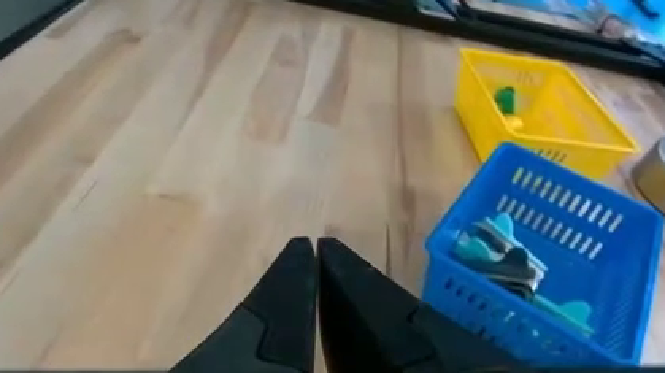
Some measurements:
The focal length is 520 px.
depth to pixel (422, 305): 0.08 m
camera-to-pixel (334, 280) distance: 0.09 m
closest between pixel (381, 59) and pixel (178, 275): pixel (178, 275)
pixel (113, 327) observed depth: 0.27 m
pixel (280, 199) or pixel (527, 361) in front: pixel (527, 361)
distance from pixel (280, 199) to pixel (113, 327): 0.15 m
